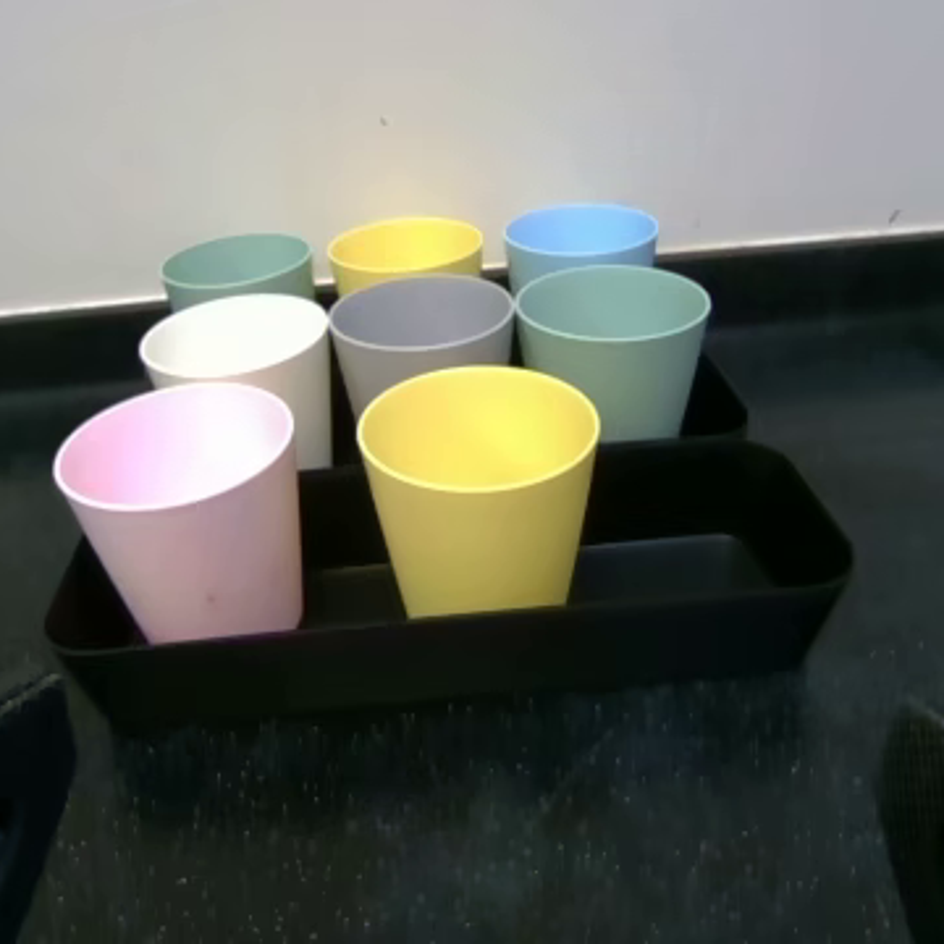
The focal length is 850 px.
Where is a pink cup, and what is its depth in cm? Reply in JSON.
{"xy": [177, 462], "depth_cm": 32.6}
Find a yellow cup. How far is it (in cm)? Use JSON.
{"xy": [481, 433], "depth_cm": 33.2}
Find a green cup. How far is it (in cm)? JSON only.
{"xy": [614, 318], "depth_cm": 41.1}
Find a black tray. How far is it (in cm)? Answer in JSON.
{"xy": [714, 565], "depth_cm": 36.1}
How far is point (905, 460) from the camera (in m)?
0.424
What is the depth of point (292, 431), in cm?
29.7
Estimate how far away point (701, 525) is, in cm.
37.1
